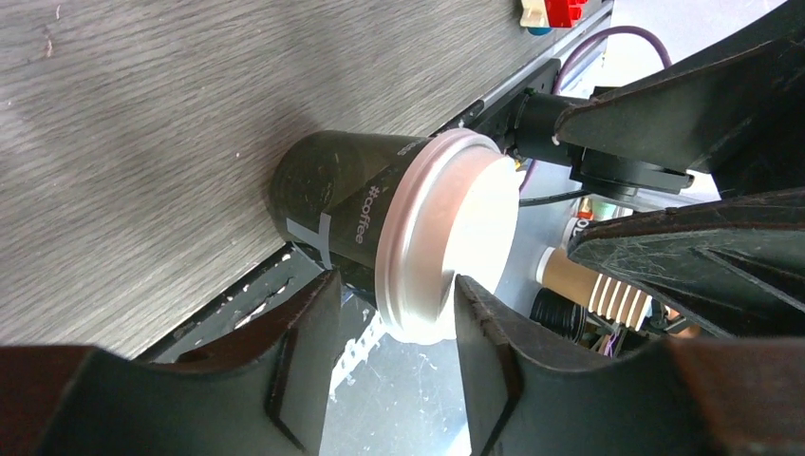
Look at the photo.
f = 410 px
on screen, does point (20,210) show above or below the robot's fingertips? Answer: above
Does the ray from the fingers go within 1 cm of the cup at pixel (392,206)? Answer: no
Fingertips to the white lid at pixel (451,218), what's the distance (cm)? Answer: around 3.3 cm
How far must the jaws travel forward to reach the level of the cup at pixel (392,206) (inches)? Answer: around 0.5 in
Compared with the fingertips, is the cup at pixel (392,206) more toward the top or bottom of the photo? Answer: top
